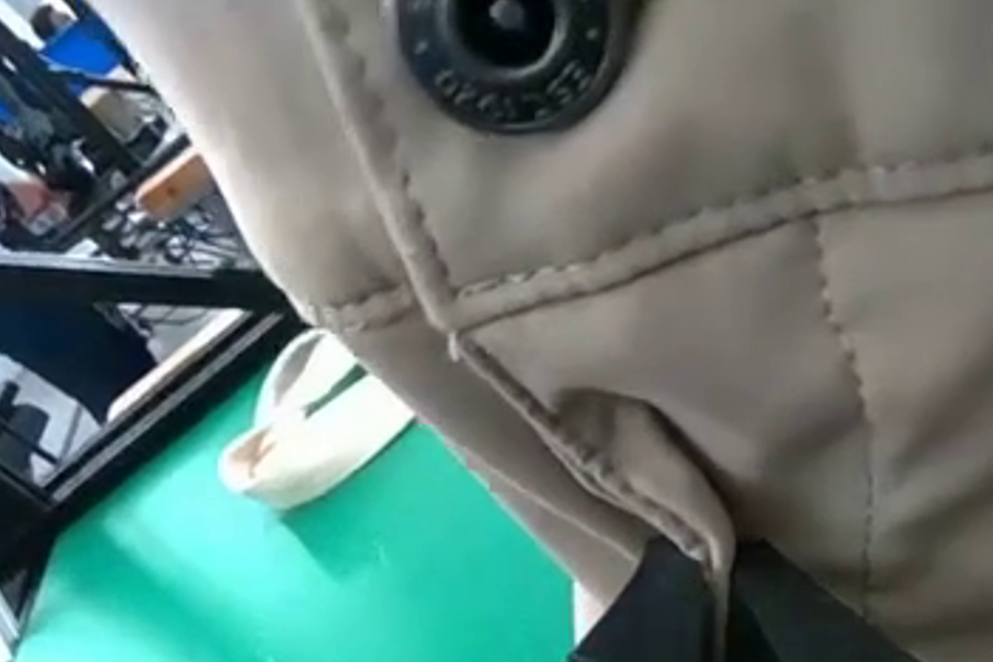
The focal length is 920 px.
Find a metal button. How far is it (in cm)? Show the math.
Location: (507, 12)
Endpoints: (397, 29), (626, 29)
Size in pixels = 626 - 397 = 229 px
Actual size ≈ 2.1 cm
Distance from the camera = focal length · actual size / size in pixels = 920 · 2.1 / 229 = 8.4 cm
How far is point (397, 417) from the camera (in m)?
0.41
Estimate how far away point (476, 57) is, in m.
0.08
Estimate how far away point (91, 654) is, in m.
0.44
